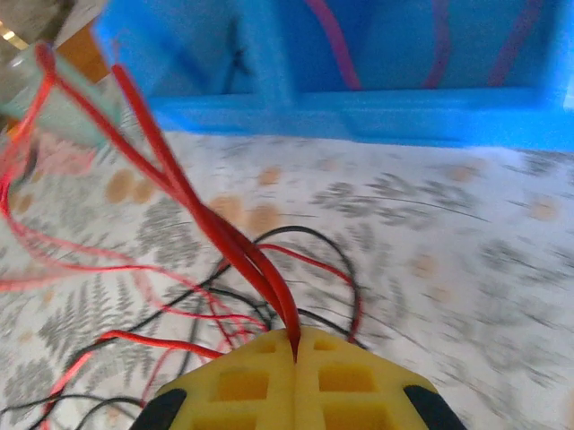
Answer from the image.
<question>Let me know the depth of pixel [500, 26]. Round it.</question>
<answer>23 centimetres.</answer>
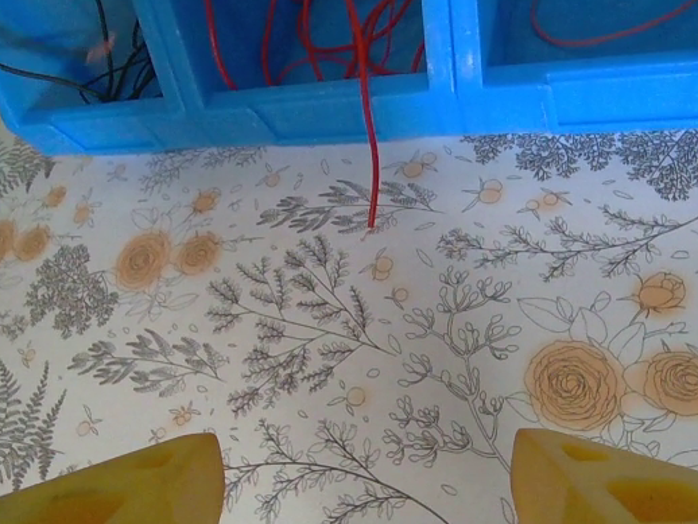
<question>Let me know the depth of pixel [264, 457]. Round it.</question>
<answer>25 centimetres.</answer>
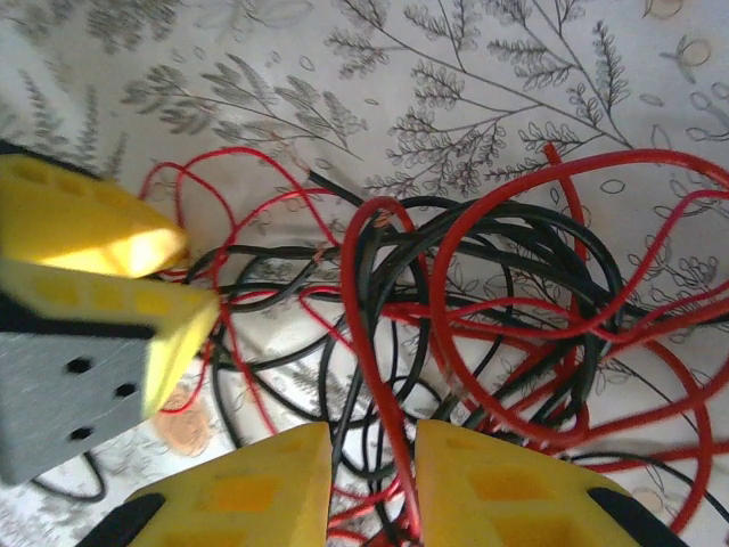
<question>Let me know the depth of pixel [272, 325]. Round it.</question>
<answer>17 centimetres.</answer>
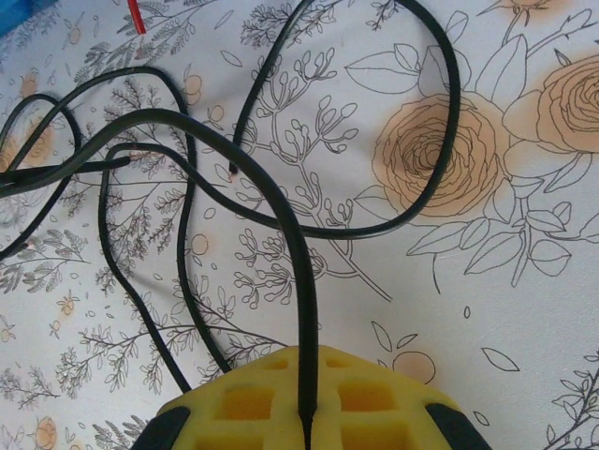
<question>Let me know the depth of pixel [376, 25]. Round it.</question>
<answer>12 centimetres.</answer>
